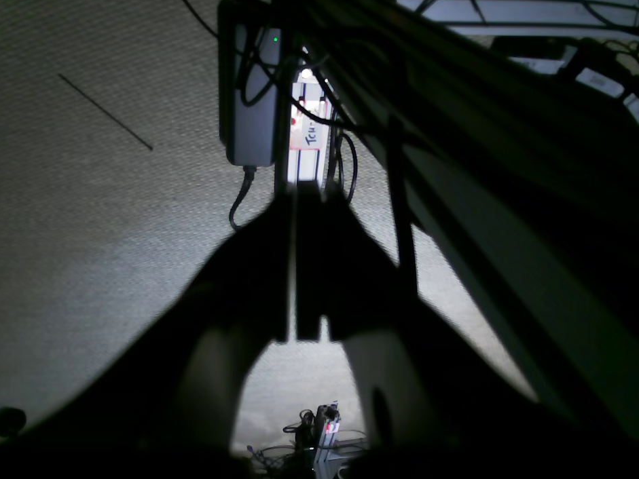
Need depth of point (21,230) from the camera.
68.1 centimeters.

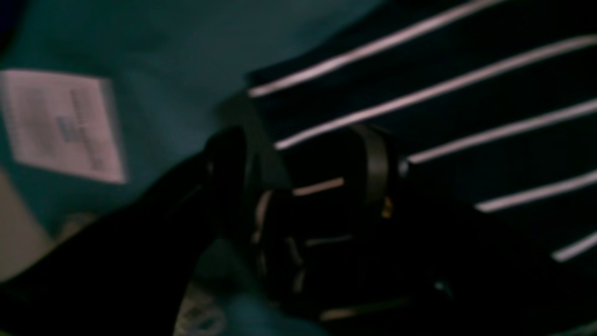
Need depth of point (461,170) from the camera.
12.6 centimeters.

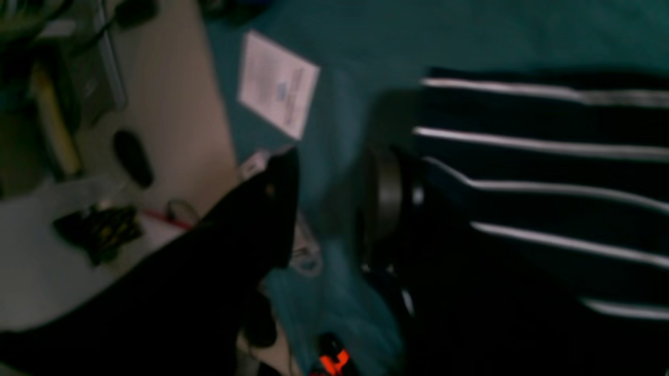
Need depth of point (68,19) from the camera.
51.8 centimeters.

